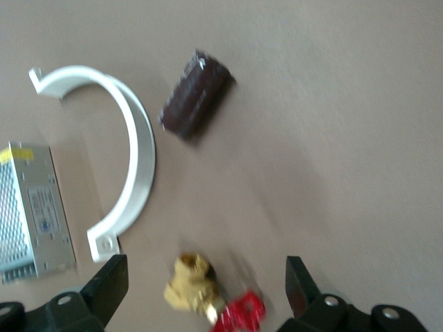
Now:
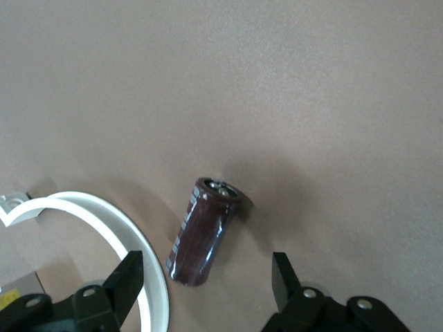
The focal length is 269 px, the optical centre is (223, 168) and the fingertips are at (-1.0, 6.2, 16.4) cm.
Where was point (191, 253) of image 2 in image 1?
[181, 104]
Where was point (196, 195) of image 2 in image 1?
[193, 57]
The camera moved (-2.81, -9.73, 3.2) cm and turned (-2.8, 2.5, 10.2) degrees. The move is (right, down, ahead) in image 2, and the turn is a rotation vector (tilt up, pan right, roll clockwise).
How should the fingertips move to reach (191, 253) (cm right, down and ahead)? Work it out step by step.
In image 1: (181, 104)
Lens distortion: small
Corrected for the turn = (181, 104) rotated by (2.8, -2.5, -10.2) degrees = (156, 99)
Shift in y = 99 - 253 = -154 px
Pixels from centre = 99 - 168 = -69 px
Depth = (focal length × move down - pixels from centre × move ahead) / shift = (269 × (-9.73) - (-69) × 3.2) / (-154) = (-2617.37 - (-220.8)) / (-154) = -2396.57 / (-154) = 15.6 cm
Right of the camera = (x - centre x) × depth / focal length = (191 - 223) × 15.6 / 269 = -1.9 cm
Down from the camera = (y - centre y) × depth / focal length = (253 - 168) × 15.6 / 269 = 4.9 cm
Offset = (right, down, depth) - fingertips = (-1.9, 4.9, 15.6) - (-1.0, 6.2, 16.4) = (-0.9, -1.3, -0.8) cm
Would the fingertips close on that exact spot? maybe
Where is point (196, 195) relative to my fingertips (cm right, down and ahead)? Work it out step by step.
In image 1: (193, 57)
Lens distortion: small
Corrected for the turn = (193, 57) rotated by (2.8, -2.5, -10.2) degrees = (159, 49)
Shift in y = 49 - 195 = -146 px
Pixels from centre = 49 - 168 = -119 px
Depth = (focal length × move down - pixels from centre × move ahead) / shift = (269 × (-9.73) - (-119) × 3.2) / (-146) = (-2617.37 - (-380.8)) / (-146) = -2236.57 / (-146) = 15.3 cm
Right of the camera = (x - centre x) × depth / focal length = (196 - 223) × 15.3 / 269 = -1.5 cm
Down from the camera = (y - centre y) × depth / focal length = (195 - 168) × 15.3 / 269 = 1.5 cm
Offset = (right, down, depth) - fingertips = (-1.5, 1.5, 15.3) - (-1.0, 6.2, 16.4) = (-0.5, -4.7, -1.1) cm
Would the fingertips close on that exact spot? no
